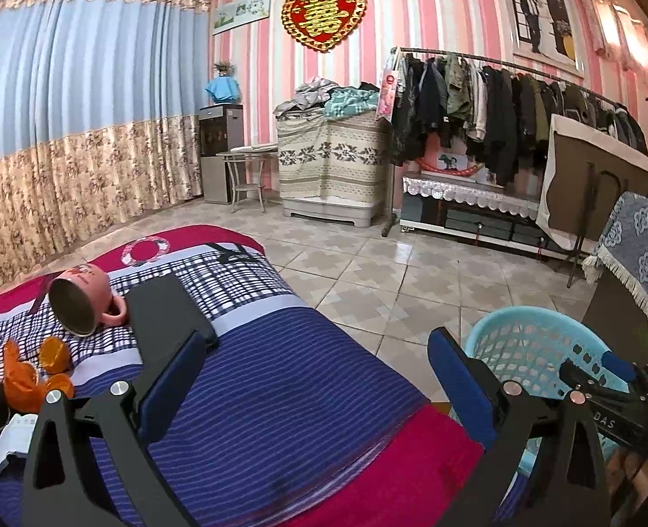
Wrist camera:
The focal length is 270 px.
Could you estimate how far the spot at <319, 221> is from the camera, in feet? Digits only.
6.9
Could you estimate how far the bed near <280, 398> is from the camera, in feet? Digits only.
0.6
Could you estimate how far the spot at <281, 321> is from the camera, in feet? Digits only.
0.9
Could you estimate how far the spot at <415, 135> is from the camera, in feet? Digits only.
5.1
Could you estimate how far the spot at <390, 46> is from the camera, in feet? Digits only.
5.4
